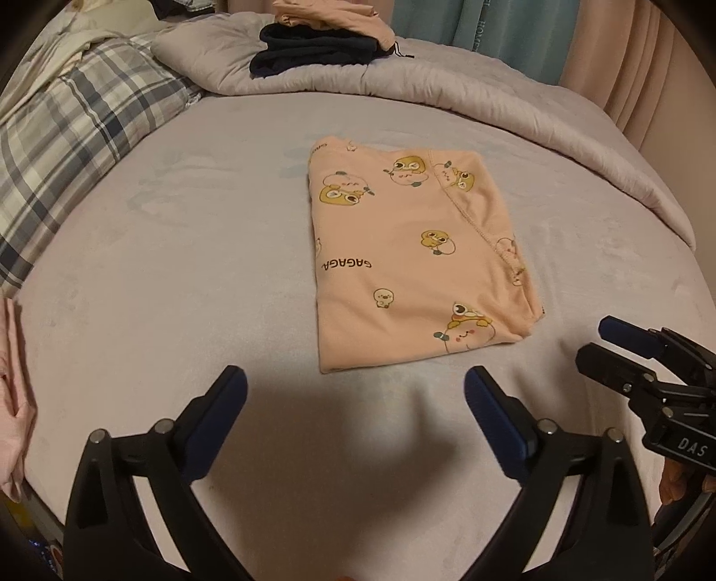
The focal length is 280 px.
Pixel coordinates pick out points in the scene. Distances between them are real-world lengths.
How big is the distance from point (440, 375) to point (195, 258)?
0.209 meters

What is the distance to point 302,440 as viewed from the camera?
13.6 centimetres

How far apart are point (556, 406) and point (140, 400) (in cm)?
29.6

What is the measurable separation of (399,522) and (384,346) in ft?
0.357

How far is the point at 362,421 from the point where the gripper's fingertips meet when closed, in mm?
42

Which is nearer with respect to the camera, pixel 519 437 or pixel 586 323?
pixel 519 437

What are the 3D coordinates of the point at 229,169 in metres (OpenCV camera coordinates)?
(-0.149, -0.143, 0.270)

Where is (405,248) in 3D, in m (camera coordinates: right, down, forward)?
(0.034, -0.031, 0.192)

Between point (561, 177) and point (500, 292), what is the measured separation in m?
0.341

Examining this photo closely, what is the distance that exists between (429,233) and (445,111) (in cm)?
37.7

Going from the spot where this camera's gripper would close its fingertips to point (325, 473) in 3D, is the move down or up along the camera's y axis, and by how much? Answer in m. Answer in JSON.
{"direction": "down", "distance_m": 0.065}

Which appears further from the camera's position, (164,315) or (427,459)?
(164,315)

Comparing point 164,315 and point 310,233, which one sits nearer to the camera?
point 164,315

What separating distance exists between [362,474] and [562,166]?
564mm

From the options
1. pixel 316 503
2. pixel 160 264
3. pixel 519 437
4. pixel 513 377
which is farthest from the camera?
pixel 160 264

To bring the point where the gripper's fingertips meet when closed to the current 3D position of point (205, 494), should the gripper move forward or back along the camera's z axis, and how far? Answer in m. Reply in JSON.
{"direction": "back", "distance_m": 0.021}

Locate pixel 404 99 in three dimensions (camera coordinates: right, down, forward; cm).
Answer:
(8.8, -36.3, 41.7)

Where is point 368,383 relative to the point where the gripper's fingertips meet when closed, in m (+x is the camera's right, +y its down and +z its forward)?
(0.007, 0.020, 0.027)

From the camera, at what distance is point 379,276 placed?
7.01 inches

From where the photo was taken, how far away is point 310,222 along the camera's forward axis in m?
0.227

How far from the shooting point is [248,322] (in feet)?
0.573

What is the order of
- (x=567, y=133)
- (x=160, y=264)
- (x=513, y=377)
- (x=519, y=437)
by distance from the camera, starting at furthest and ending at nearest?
1. (x=567, y=133)
2. (x=160, y=264)
3. (x=513, y=377)
4. (x=519, y=437)

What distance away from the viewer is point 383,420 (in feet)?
0.475

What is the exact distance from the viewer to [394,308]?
17.1cm

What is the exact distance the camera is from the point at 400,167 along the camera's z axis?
246 mm

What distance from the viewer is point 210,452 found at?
6.8 cm

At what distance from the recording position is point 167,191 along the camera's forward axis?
0.248 m
